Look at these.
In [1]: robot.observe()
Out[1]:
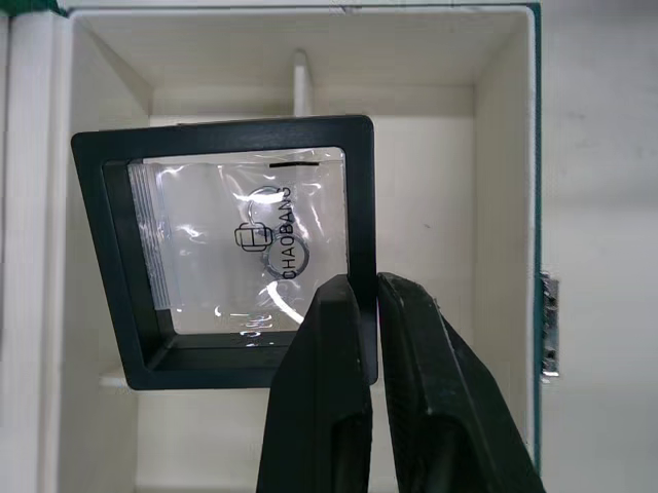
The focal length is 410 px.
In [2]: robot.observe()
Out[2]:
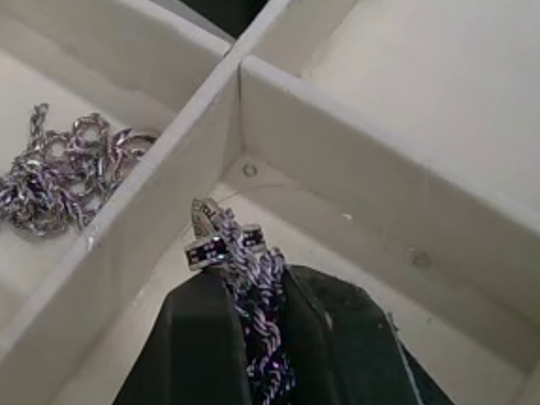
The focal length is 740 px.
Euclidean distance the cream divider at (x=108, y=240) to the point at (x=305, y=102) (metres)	0.046
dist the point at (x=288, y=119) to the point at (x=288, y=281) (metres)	0.066
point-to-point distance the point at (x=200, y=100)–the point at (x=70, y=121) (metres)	0.054
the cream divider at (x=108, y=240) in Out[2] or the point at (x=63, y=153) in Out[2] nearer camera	cream divider at (x=108, y=240) in Out[2]
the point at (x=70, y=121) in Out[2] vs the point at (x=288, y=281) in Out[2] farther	point at (x=70, y=121) in Out[2]
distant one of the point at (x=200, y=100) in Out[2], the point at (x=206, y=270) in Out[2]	point at (x=200, y=100) in Out[2]
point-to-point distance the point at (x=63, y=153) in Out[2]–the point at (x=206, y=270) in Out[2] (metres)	0.096
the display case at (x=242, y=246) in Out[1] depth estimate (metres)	0.106
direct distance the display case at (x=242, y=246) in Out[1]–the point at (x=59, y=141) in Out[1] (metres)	0.098
